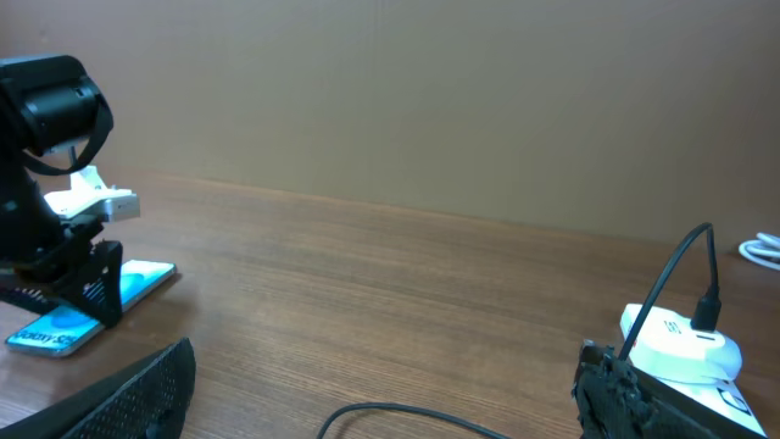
With 0.3 m more along my pointing direction, would I still be short of the white adapter located at 689,355? (Y/N)
=> N.
How much approach distance remains between the fingertips and the phone (metres)?
=> 0.203 m.
Left/right offset of the white adapter located at 689,355 with respect to the end effector (metres)?
=> 0.221 m to the right.
Where does the phone sit laterally compared with the fingertips (metres)?
=> 0.290 m to the left.
